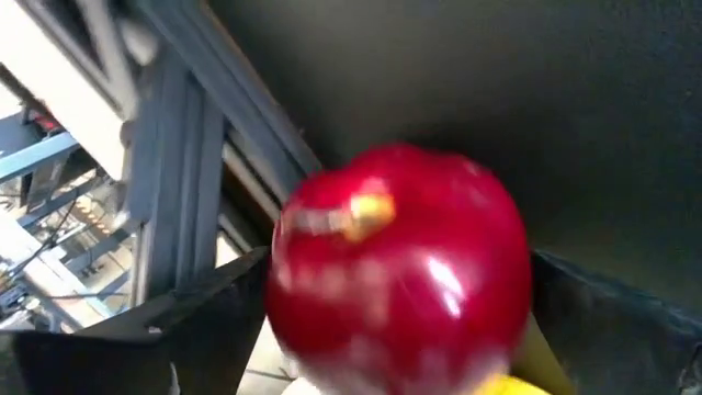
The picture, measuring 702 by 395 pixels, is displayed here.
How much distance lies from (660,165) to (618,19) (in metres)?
0.037

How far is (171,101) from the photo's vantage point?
0.116 meters

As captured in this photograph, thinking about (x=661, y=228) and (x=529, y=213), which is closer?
(x=661, y=228)

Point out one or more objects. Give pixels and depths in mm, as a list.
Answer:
- dark red apple [400, 263]: 73 mm

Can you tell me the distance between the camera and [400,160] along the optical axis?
0.299 feet

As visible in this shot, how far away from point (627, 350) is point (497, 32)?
74 mm

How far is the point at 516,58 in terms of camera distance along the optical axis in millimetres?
89

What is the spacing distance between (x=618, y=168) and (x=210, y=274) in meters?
0.105

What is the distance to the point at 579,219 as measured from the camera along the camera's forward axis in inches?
4.13

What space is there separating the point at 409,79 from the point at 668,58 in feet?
0.198

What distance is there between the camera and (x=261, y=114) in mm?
139

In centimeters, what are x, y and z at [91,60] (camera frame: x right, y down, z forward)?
(-11.3, -6.1, 15.2)

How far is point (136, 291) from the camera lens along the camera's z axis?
0.102m

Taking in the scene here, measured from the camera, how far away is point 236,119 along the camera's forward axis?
0.132 metres

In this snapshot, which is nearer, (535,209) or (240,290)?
(240,290)

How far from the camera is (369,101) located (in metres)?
0.122

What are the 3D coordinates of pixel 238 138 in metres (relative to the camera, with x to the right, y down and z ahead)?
(-0.045, -0.025, 0.139)

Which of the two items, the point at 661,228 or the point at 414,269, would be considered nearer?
the point at 414,269
